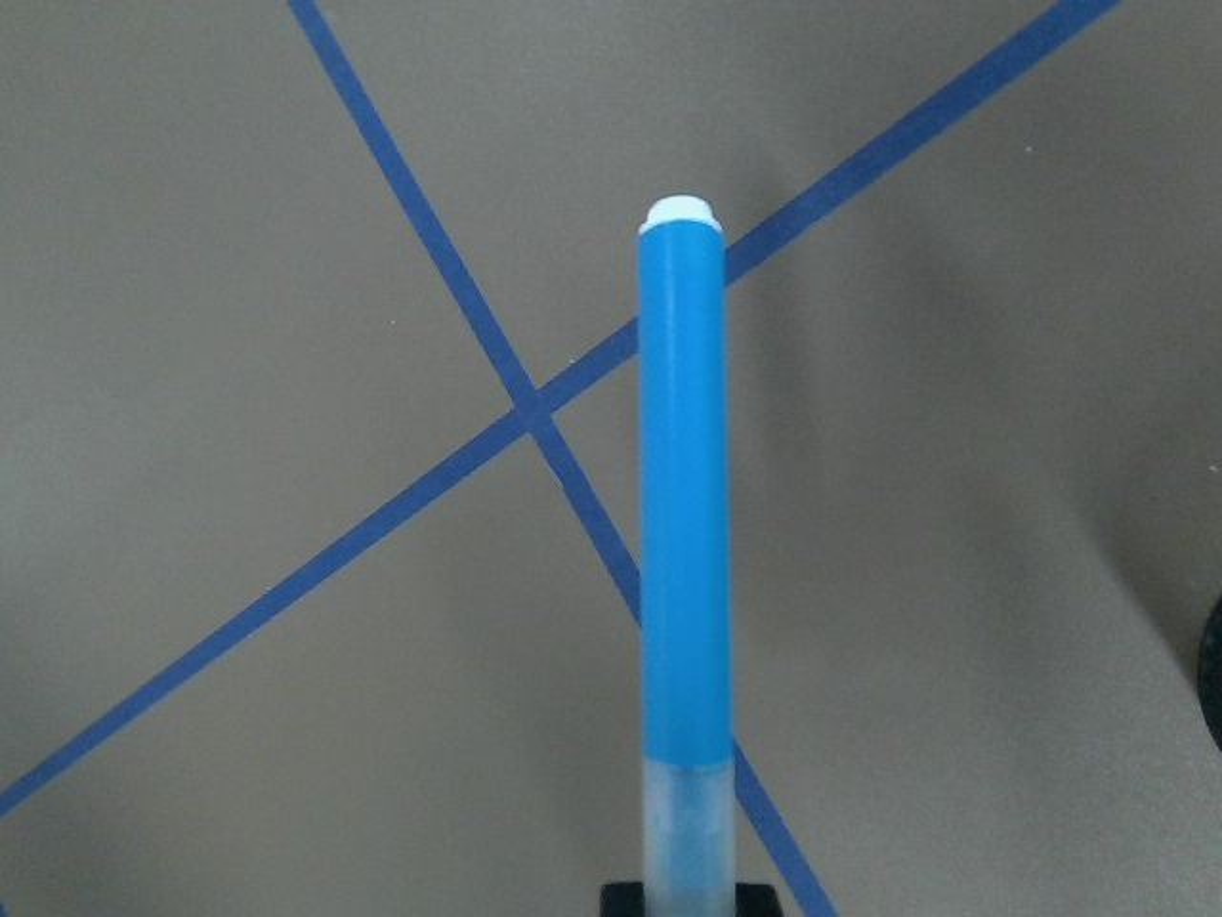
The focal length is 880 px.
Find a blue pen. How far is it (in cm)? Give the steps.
Location: (682, 537)
Edges: (642, 557), (728, 555)
Size in pixels = √((728 − 642)² + (557 − 555)²) = 86 px
Actual size ≈ 1.4 cm
Depth = focal length × actual size ÷ size in pixels = 880 × 1.4 ÷ 86 = 14.3 cm
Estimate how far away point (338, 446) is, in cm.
34.7
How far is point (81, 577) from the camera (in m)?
0.41
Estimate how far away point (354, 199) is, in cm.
33.6
